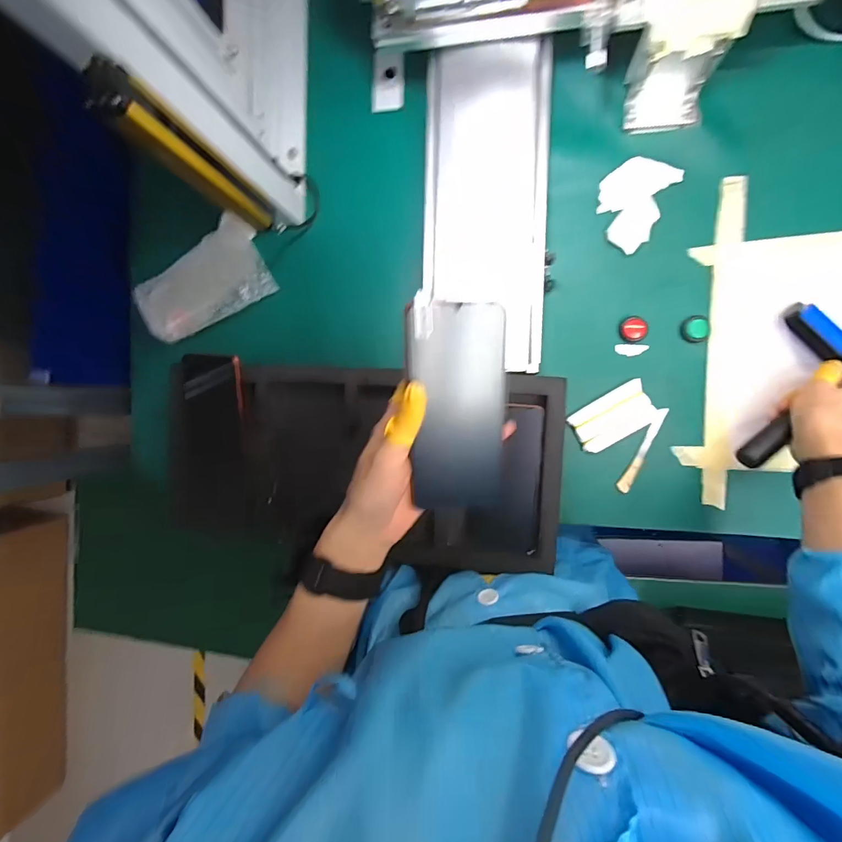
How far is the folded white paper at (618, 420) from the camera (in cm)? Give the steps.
Opposite edges: (577, 439), (649, 398)
Actual span ≈ 10.3 cm
Apparent span = √((649 − 577)² + (439 − 398)²) = 83 px
Focal length ≈ 420 px
Distance = focal length × actual span / apparent span = 420 × 10.3 / 83 = 52.1 cm
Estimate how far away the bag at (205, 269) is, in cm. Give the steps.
Opposite edges: (138, 312), (258, 249)
Actual span ≈ 19.0 cm
Apparent span = √((258 − 138)² + (312 − 249)²) = 136 px
Distance = focal length × actual span / apparent span = 420 × 19.0 / 136 = 58.7 cm
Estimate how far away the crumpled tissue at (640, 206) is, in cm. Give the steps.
Opposite edges: (661, 161), (613, 246)
Actual span ≈ 11.7 cm
Apparent span = √((661 − 613)² + (246 − 161)²) = 98 px
Distance = focal length × actual span / apparent span = 420 × 11.7 / 98 = 50.1 cm
